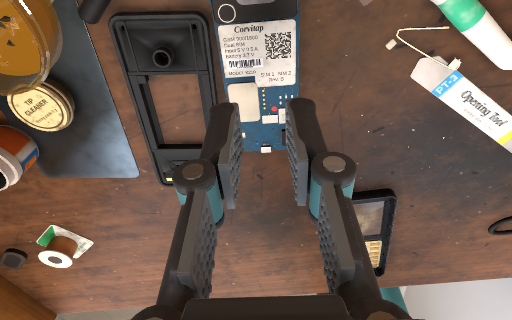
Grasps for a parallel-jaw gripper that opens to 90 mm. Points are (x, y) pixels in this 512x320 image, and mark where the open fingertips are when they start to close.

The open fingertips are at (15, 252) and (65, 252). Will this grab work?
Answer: No

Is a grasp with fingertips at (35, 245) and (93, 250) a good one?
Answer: Yes

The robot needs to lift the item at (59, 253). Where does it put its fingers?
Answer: [[38, 245], [89, 245]]

